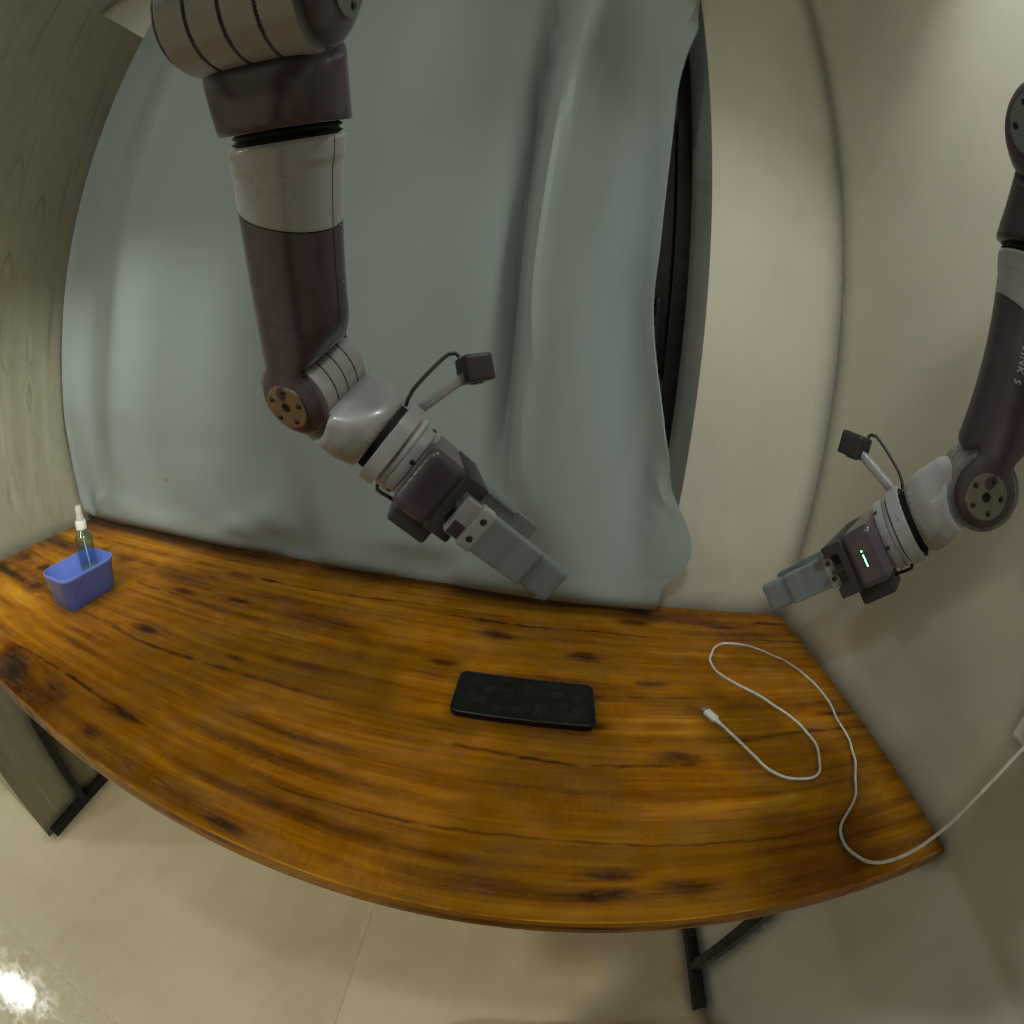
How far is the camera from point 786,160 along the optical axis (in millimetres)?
502

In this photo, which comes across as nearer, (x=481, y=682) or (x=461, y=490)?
(x=461, y=490)

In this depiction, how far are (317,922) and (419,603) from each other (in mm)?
810

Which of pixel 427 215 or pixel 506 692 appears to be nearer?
pixel 506 692

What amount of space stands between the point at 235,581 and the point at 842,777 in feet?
3.110

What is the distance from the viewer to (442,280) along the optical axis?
0.590 m

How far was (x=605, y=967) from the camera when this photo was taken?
1.928 feet

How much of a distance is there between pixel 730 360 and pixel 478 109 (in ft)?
1.864

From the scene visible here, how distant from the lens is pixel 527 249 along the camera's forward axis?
1.863 feet

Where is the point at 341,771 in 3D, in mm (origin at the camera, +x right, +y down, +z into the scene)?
(-166, 253, 364)

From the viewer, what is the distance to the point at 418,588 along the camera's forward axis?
750 mm

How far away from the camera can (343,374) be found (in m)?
0.294

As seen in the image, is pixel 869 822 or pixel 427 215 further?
pixel 427 215

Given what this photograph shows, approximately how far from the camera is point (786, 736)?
1.426ft

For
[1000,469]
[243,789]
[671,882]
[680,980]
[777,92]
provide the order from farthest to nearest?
[680,980] → [777,92] → [243,789] → [671,882] → [1000,469]

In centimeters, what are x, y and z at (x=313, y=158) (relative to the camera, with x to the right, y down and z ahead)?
(-10.4, -18.4, 16.6)

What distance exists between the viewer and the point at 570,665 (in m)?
0.580

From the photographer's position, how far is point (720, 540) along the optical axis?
28.20 inches

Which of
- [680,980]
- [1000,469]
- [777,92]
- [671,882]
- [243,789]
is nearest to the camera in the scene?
[1000,469]

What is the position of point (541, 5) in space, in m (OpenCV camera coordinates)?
(0.052, -0.896, 0.421)

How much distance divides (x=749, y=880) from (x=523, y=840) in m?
0.209

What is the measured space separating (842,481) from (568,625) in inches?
20.07

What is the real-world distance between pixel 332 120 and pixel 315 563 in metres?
0.758
